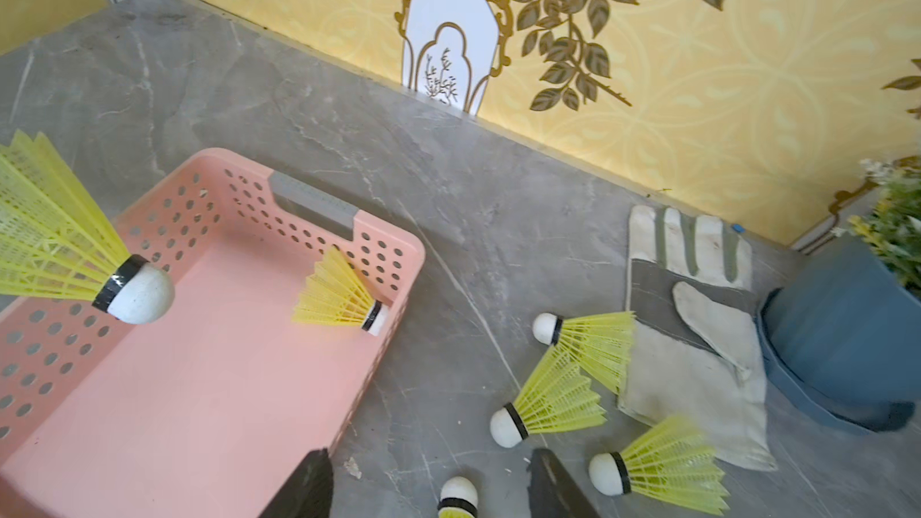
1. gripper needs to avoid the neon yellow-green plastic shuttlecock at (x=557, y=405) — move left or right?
left
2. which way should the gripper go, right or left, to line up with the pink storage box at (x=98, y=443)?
left
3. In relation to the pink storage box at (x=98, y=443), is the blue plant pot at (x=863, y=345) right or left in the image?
right
